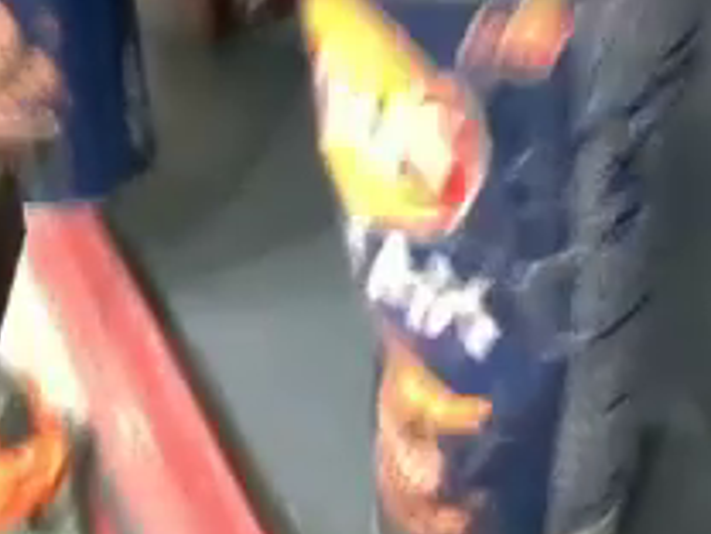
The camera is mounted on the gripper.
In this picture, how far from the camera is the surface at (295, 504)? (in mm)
329 millimeters

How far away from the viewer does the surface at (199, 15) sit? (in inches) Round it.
19 inches

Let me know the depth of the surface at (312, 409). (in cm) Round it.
35 centimeters

